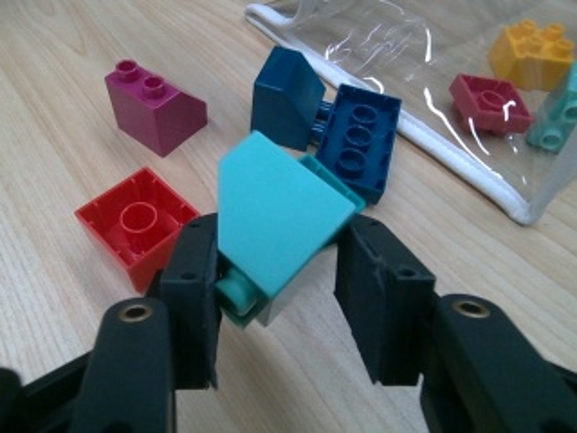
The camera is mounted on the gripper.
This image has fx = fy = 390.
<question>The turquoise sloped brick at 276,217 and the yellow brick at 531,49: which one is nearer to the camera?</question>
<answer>The turquoise sloped brick</answer>
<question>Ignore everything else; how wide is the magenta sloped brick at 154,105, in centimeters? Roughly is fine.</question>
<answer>Around 4 cm</answer>
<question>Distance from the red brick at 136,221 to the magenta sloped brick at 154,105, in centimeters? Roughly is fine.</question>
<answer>Around 5 cm</answer>
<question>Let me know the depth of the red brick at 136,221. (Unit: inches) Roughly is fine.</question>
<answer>Around 6 in</answer>
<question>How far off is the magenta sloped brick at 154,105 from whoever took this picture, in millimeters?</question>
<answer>Around 161 mm</answer>
